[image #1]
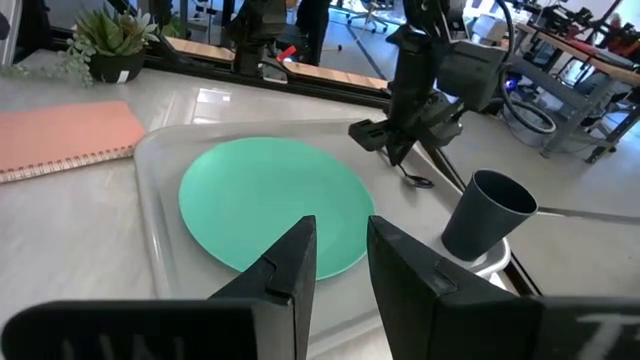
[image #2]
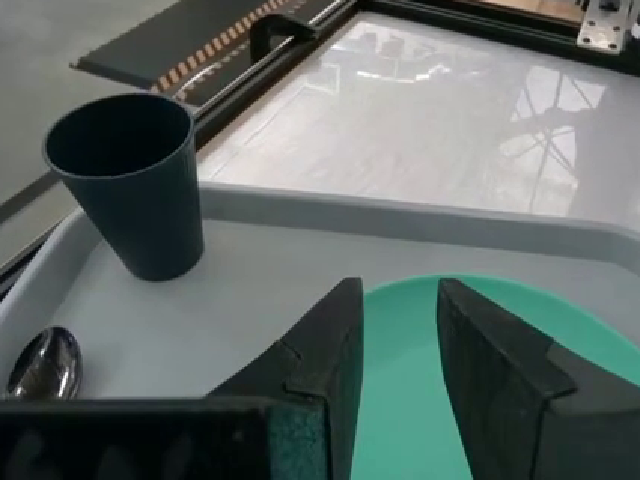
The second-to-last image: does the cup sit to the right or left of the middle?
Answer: right
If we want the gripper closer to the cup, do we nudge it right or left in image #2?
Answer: left
